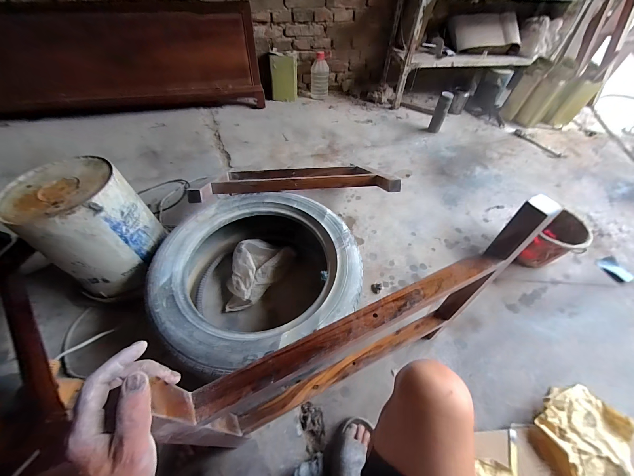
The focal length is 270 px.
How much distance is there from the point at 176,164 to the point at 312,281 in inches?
35.79

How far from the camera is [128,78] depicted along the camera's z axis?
1397mm

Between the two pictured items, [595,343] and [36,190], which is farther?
[595,343]

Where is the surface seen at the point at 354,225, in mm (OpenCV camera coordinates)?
(154, -51, 1098)

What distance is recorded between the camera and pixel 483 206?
3.931ft

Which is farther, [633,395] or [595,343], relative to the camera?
[595,343]

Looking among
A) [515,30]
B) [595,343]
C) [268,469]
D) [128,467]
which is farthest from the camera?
[515,30]

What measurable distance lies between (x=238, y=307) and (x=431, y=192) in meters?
0.975

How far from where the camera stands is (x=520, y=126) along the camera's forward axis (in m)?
1.597

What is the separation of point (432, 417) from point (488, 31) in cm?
199.0

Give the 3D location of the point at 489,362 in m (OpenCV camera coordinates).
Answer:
(0.518, 0.374, 0.801)

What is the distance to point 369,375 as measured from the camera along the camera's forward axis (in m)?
0.741

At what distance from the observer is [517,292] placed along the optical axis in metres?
0.934

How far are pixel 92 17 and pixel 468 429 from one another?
6.686 feet

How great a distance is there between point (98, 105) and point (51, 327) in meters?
1.147

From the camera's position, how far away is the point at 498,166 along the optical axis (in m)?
1.372

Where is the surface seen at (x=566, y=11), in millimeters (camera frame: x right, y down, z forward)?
(1379, -1252, 1478)

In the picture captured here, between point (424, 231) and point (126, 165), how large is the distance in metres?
1.390

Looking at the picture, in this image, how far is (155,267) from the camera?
2.390 feet

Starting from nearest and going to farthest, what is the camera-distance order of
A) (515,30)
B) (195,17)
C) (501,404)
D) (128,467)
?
(128,467) → (501,404) → (195,17) → (515,30)

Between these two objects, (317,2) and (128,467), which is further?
(317,2)

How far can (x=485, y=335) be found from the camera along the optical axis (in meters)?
0.843

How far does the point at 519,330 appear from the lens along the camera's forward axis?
2.805 ft
